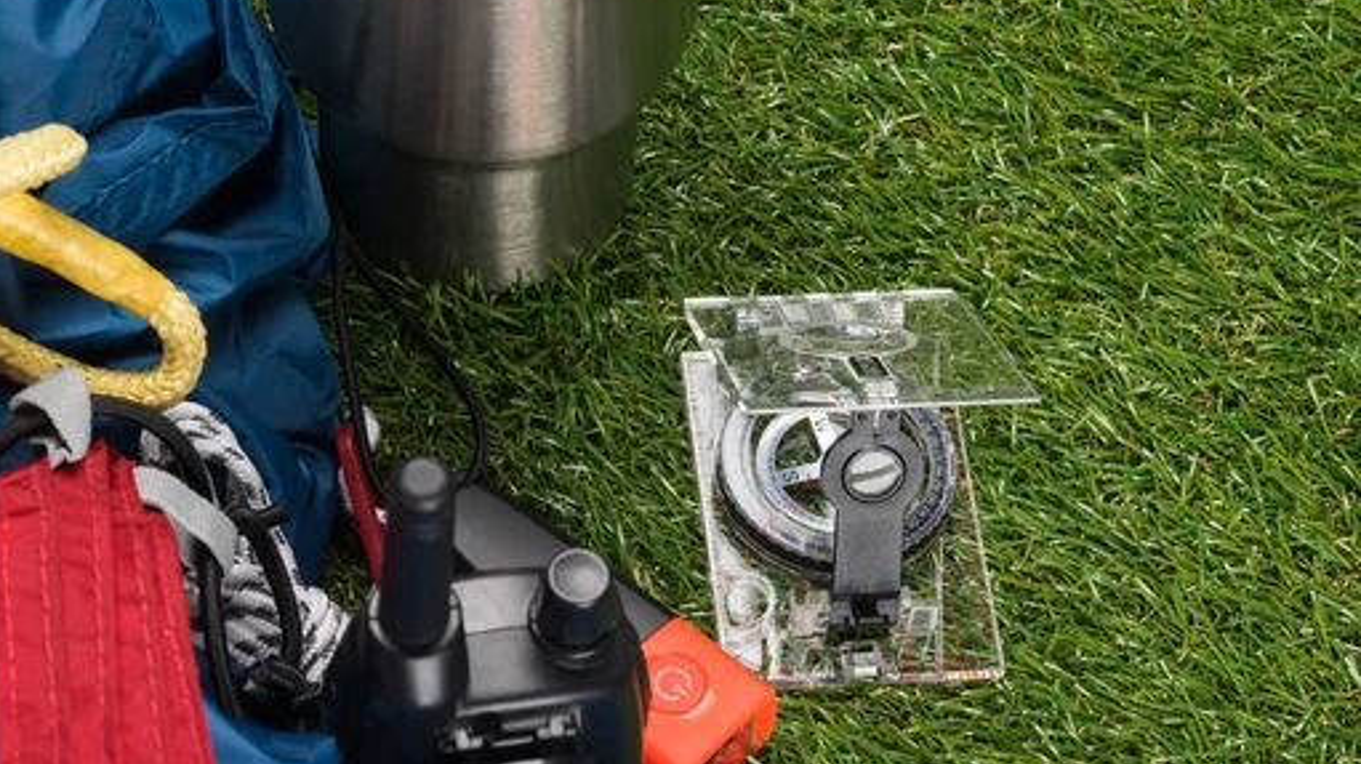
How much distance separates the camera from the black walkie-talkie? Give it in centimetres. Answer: approx. 54.3 centimeters
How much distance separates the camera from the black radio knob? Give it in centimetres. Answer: approx. 53.3 centimeters
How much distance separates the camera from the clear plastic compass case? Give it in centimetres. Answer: approx. 70.2 centimeters
